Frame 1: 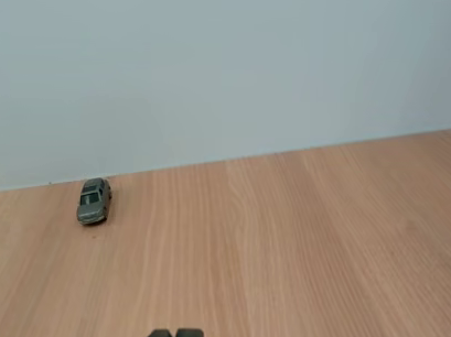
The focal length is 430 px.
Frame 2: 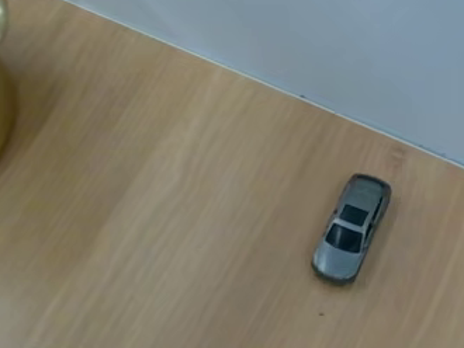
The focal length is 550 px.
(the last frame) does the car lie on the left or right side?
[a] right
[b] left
a
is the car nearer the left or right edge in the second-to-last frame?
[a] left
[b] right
a
